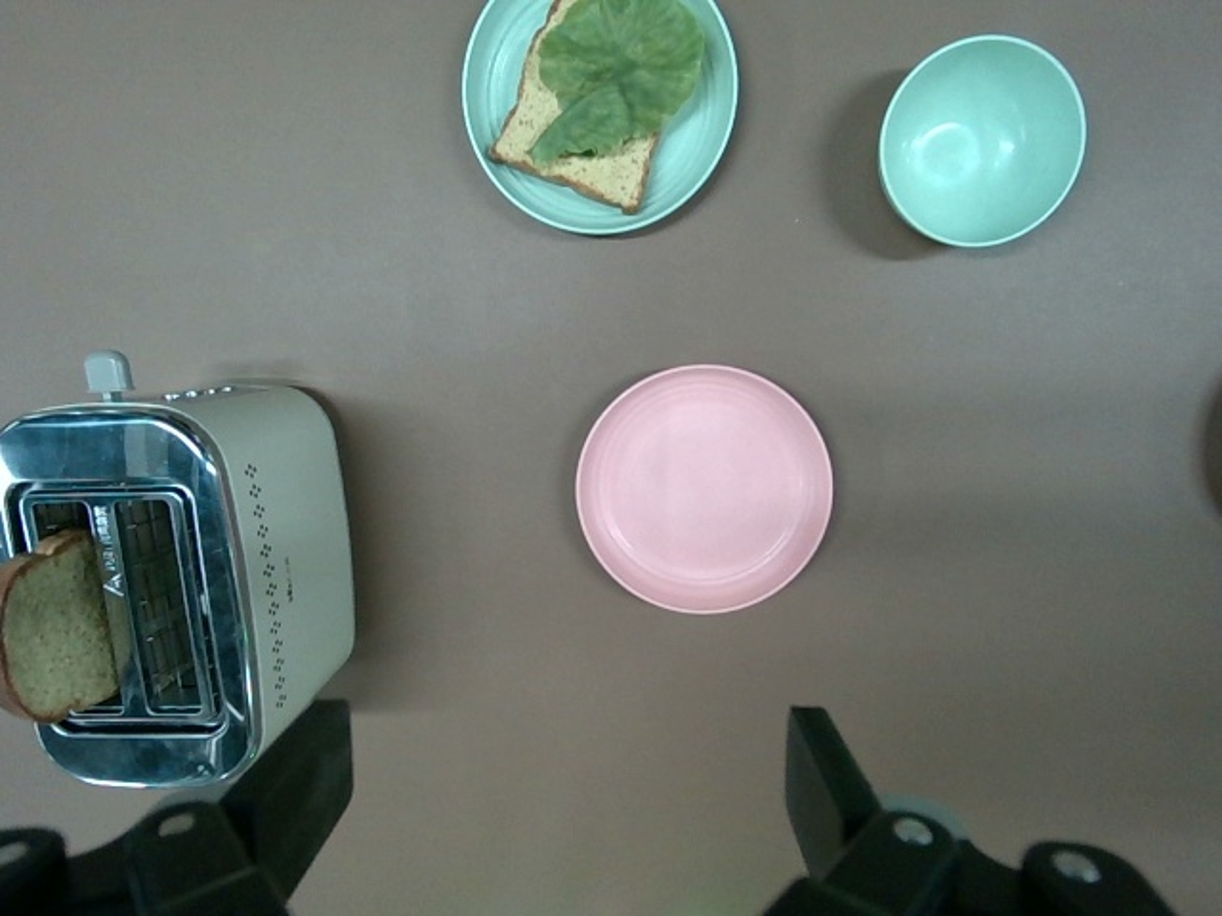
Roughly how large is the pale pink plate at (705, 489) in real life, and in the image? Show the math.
Real span ≈ 20.4 cm
Opposite edges: (575, 489), (833, 489)
Span in pixels = 833 - 575 = 258 px
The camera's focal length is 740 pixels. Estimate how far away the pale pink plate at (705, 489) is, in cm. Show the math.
Distance = focal length × real span / span in pixels = 740 × 20.4 / 258 = 58.5 cm
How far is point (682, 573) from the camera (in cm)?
60.9
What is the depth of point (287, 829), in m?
0.124
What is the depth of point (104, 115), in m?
0.573
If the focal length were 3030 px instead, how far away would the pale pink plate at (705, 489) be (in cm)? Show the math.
Distance = focal length × real span / span in pixels = 3030 × 20.4 / 258 = 239.6 cm
